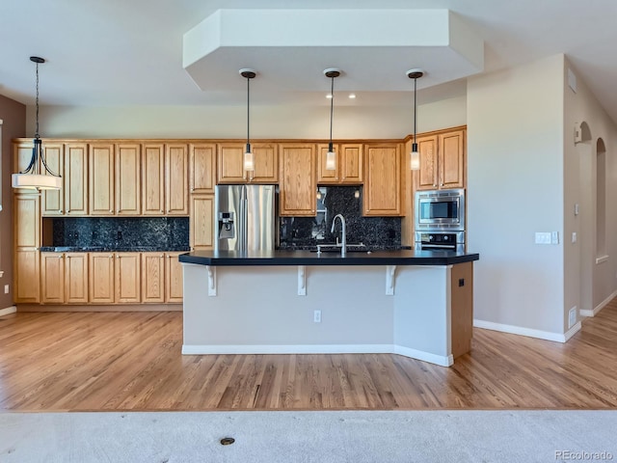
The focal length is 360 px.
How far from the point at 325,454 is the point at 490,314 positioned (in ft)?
9.90

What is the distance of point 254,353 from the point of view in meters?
3.34

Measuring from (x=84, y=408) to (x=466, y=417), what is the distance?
2429 millimetres

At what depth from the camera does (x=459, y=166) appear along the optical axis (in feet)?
14.6

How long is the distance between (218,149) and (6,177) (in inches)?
114

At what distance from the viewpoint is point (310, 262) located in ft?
10.2

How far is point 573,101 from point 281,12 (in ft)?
10.9

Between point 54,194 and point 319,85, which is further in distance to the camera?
point 54,194

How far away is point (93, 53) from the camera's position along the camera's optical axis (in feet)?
12.1

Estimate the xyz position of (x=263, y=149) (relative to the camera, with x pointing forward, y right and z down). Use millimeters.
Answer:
(5160, -645, -1172)

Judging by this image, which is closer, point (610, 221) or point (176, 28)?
point (176, 28)

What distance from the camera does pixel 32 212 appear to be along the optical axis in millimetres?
5023

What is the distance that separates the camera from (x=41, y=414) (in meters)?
2.26

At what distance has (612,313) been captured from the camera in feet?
15.7

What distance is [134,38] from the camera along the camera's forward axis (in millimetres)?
3361

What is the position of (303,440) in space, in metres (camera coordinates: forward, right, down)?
(1.99, -0.03, 1.16)

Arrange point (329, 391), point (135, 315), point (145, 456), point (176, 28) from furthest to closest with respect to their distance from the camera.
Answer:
point (135, 315) > point (176, 28) > point (329, 391) > point (145, 456)

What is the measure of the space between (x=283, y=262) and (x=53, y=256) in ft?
12.5

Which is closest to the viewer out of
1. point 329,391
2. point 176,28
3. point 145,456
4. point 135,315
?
point 145,456

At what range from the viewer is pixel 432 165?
15.4 feet

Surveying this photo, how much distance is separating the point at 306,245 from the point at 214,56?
298 centimetres

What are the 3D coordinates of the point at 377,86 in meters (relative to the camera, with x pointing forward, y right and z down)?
(3.64, 0.70, -1.47)
